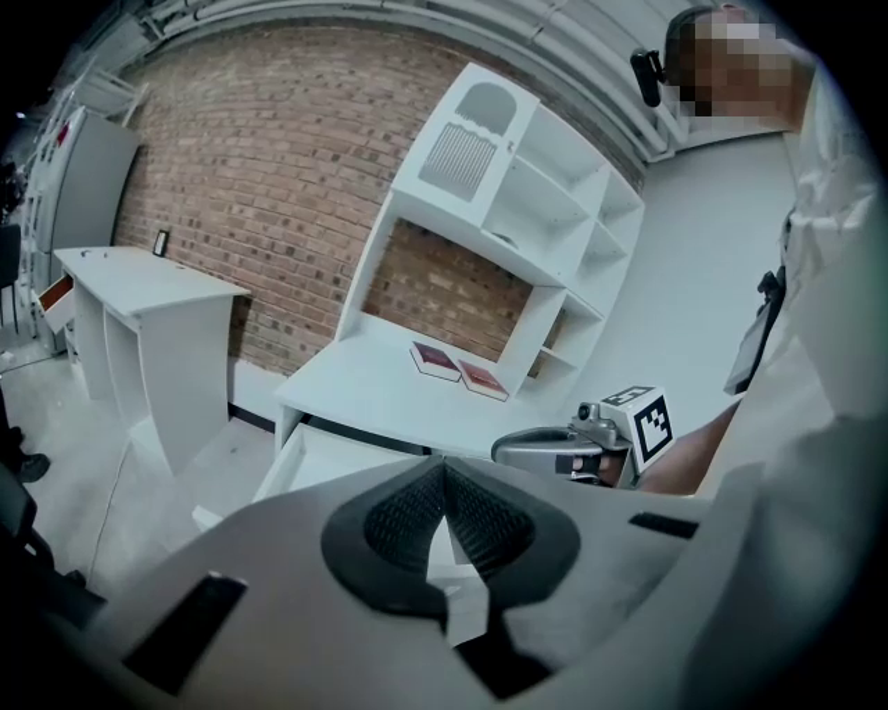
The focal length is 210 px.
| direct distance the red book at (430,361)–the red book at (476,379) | 203 mm |
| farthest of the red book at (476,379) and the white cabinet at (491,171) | the red book |
